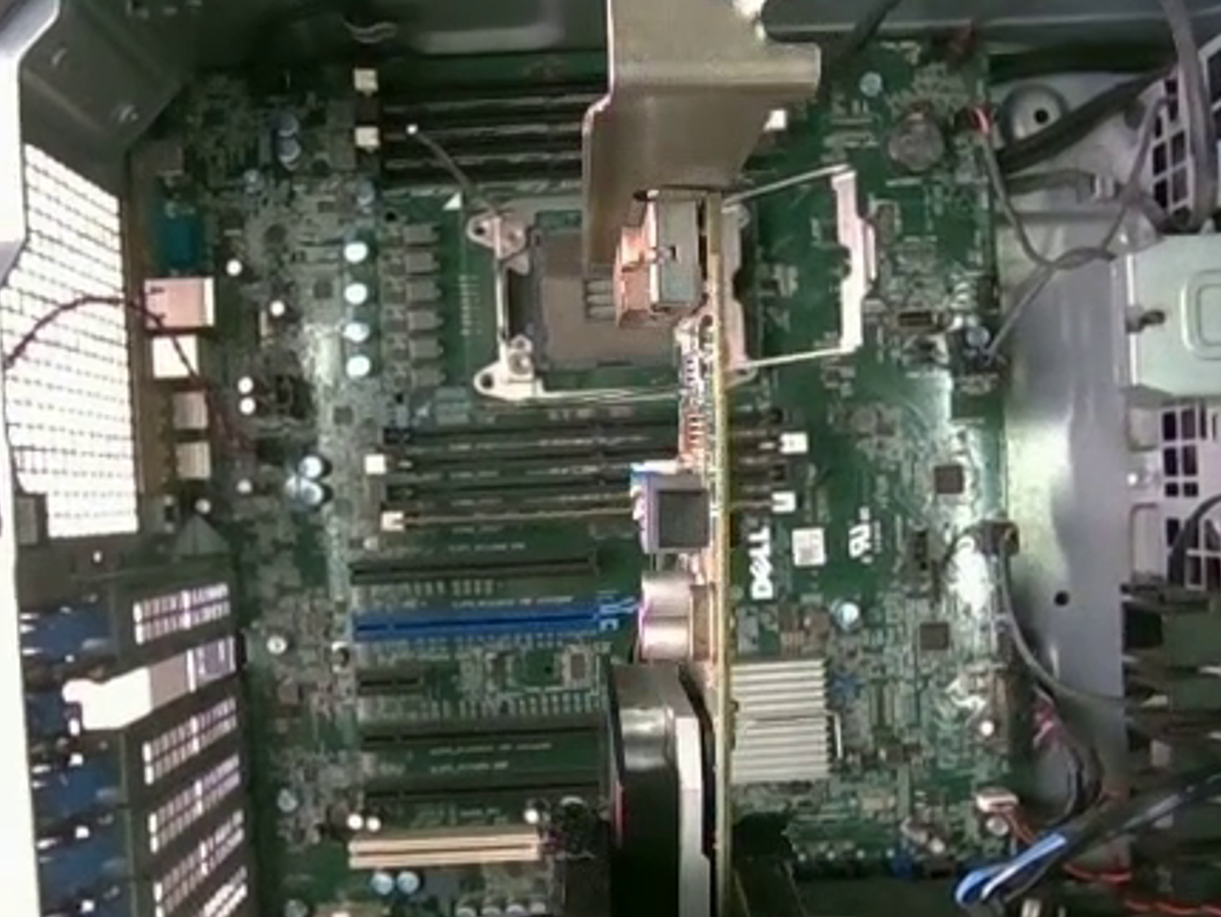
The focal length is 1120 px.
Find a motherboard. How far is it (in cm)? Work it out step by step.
Pixel: (430, 435)
Edges: (178, 513), (999, 450)
Size in the image = √((999 - 178)² + (513 - 450)²) = 823 px
Real size ≈ 30.2 cm
Depth = focal length × real size / size in the image = 1120 × 30.2 / 823 = 41.1 cm
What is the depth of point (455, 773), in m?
0.416
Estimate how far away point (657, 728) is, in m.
0.140
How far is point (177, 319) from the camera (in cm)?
38.2
